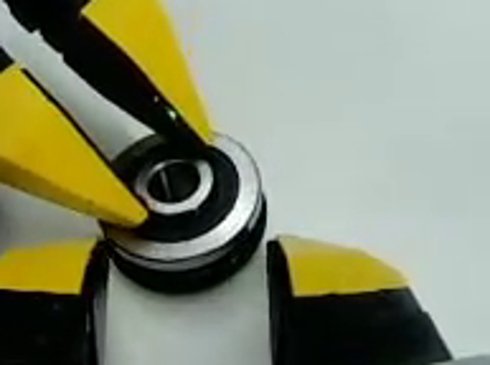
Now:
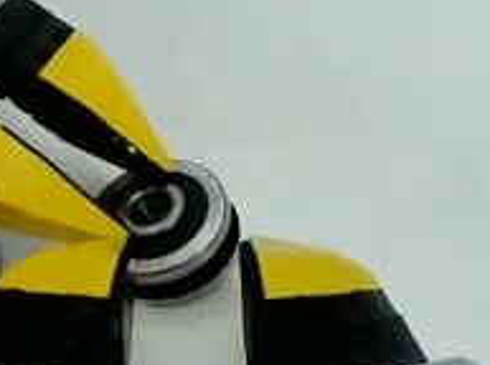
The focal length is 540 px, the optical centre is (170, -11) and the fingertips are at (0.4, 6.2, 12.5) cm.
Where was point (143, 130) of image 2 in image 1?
[187, 94]
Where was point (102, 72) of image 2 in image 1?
[154, 19]
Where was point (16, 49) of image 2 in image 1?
out of view
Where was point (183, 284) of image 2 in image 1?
[201, 274]
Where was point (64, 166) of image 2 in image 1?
[84, 122]
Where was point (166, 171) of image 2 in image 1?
[204, 143]
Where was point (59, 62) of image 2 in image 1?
[106, 0]
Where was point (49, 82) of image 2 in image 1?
[91, 23]
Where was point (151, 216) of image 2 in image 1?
[172, 193]
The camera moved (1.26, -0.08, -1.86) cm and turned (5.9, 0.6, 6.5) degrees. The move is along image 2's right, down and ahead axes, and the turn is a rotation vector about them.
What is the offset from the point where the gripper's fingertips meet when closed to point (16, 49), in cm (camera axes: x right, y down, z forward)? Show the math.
Same point in image 1: out of view, so can't triangulate
Depth by eye ≈ 14.7 cm
Right of the camera = (x - centre x) · depth / focal length = (16 - 170) · 14.7 / 540 = -4.2 cm
Down from the camera = (y - centre y) · depth / focal length = (49 - (-11)) · 14.7 / 540 = 1.6 cm
From the fingertips = (right, down, depth) - fingertips = (-4.2, 1.6, 14.7) - (0.4, 6.2, 12.5) = (-4.6, -4.6, 2.2) cm
Would closing now pinch that exact spot? no
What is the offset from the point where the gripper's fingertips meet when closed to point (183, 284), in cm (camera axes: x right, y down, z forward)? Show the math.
Same point in image 1: (201, 274)
Lens distortion: too large to triangulate
Depth by eye ≈ 12.5 cm
Right of the camera ≈ 0.3 cm
Down from the camera ≈ 7.7 cm
From the fingertips = (right, down, depth) - fingertips = (0.3, 7.7, 12.5) - (0.4, 6.2, 12.5) = (-0.1, 1.5, 0.0) cm
Would closing now pinch that exact spot? maybe
